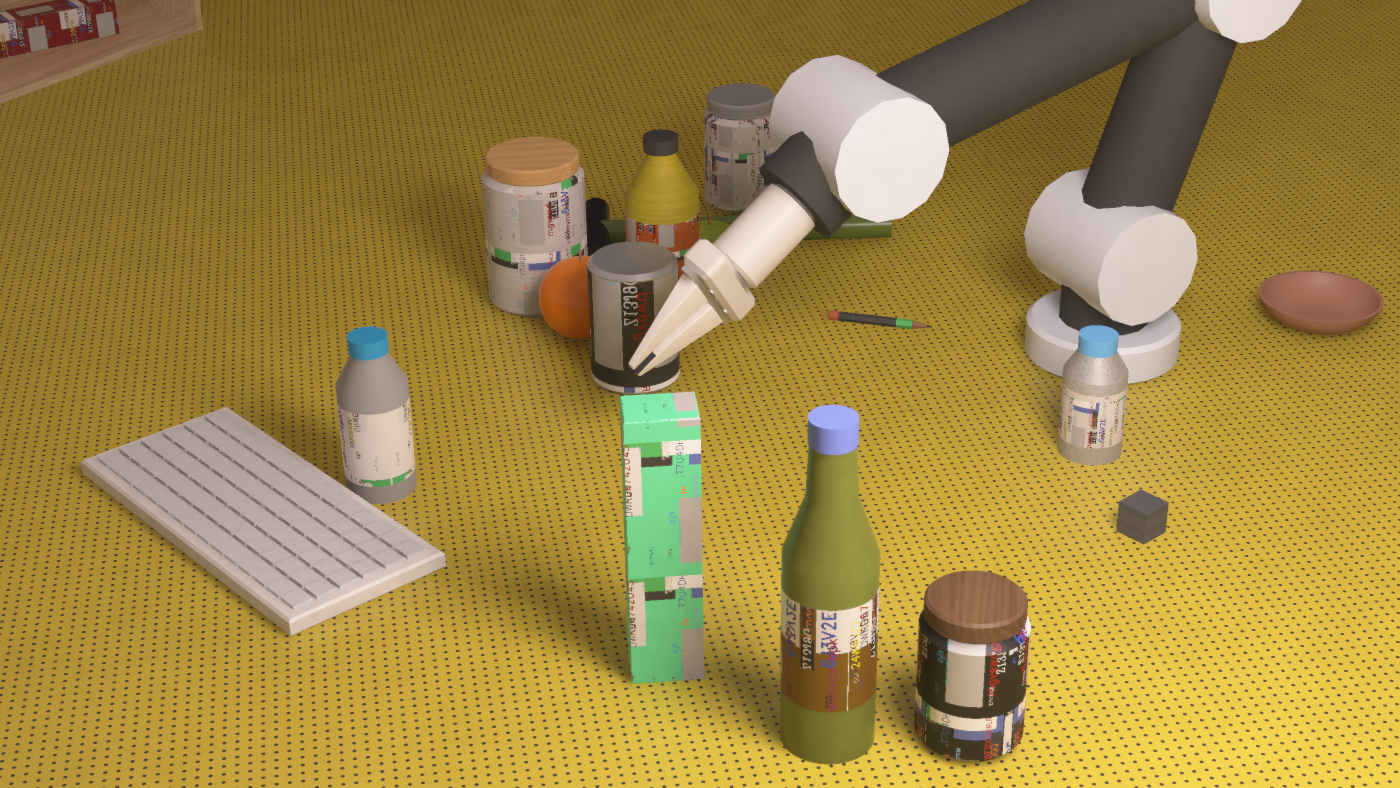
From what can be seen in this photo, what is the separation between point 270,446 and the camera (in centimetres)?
167.7

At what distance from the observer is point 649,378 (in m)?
1.770

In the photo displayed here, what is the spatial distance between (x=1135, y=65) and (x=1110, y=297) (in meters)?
0.187

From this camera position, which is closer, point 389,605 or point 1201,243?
point 389,605

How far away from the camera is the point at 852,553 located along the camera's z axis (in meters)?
1.282

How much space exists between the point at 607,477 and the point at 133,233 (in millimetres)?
675

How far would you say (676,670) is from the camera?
1.421m

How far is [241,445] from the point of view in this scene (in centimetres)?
167.9

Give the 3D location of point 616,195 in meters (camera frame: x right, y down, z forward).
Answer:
(-0.083, -0.198, 2.155)

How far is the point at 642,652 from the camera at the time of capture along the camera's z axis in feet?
4.632

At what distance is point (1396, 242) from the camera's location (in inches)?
79.98

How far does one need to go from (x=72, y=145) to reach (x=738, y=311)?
38.08 inches

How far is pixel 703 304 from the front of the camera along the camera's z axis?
1.628m

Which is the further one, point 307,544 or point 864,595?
point 307,544

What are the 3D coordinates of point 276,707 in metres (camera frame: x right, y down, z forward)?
(-0.276, 0.204, 1.406)

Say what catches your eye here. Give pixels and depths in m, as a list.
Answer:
- bowl [1320, 301]: 1.909 m
- block [1142, 516]: 1.560 m

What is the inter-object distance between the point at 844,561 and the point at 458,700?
294 millimetres

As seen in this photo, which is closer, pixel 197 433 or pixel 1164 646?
pixel 1164 646
